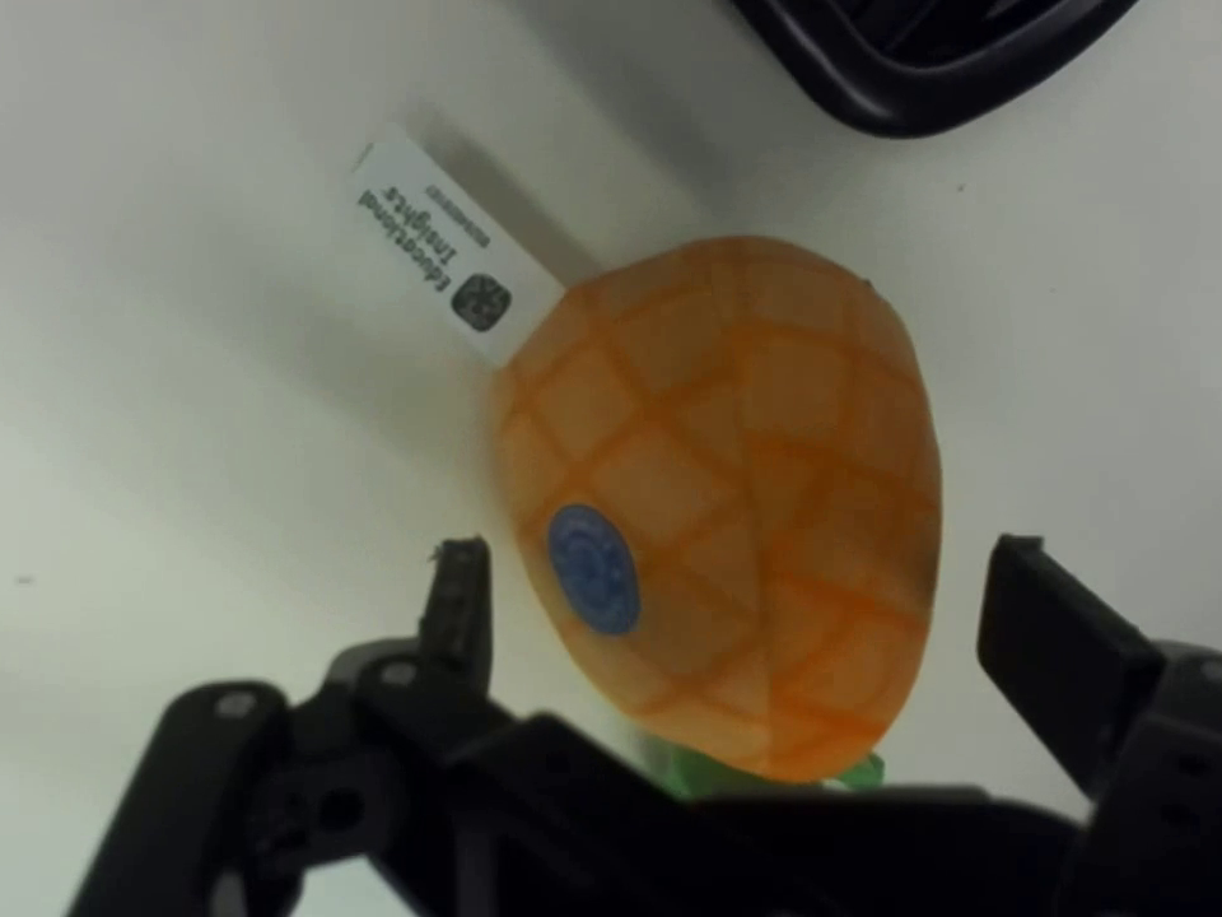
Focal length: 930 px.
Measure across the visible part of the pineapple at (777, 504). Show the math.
Actual span ≈ 7.4 cm
Edge pixels: (532, 586), (939, 451)
Apparent span = √((939 - 532)² + (586 - 451)²) = 429 px
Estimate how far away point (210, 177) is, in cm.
18.2
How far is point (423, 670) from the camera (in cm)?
11.7
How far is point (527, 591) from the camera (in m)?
0.220
